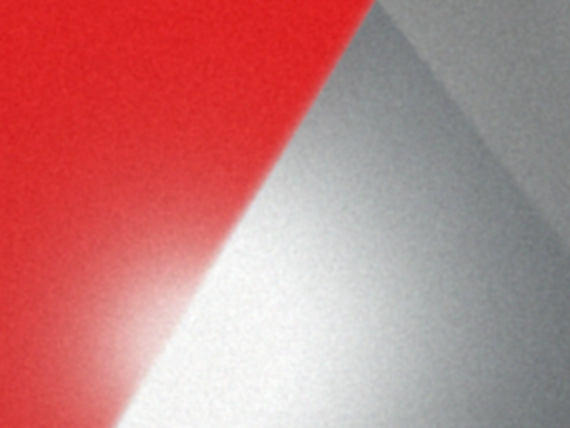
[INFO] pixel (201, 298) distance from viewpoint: 14.8 centimetres.
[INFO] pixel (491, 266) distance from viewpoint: 15.4 centimetres.
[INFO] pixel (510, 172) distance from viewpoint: 15.6 centimetres.
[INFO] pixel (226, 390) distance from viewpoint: 14.7 centimetres.
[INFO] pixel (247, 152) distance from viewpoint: 6.9 centimetres.
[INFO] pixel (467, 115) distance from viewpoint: 15.6 centimetres.
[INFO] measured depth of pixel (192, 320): 14.7 centimetres.
